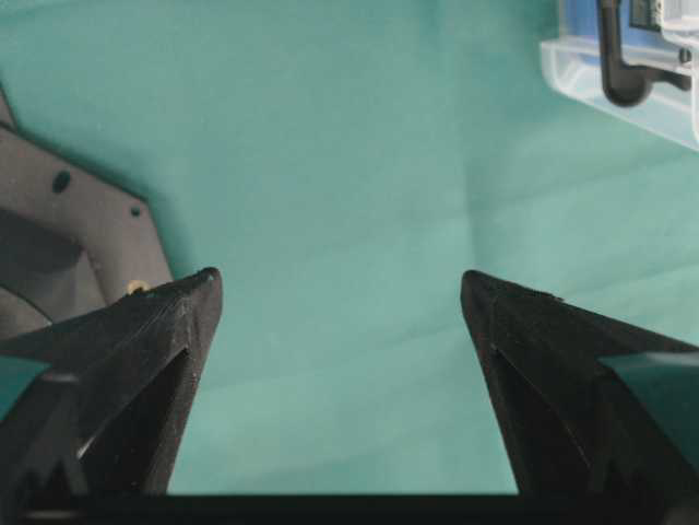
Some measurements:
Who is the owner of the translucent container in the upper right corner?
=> The photo cannot show this.
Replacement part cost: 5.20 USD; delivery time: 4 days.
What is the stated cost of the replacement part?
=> The stated cost of the replacement part is 5.20 USD.
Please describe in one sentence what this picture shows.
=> Two dark gripper fingers extend over a creased green surface, with a dark angular object containing holes at the left and part of a translucent container at the upper right.
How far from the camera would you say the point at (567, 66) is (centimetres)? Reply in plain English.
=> Roughly 38.4 centimetres.
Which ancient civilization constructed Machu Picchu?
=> The Inca civilization
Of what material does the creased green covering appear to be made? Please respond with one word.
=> Fabric
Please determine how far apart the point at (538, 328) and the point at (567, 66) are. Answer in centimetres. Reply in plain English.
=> Around 30.6 centimetres, point to point.
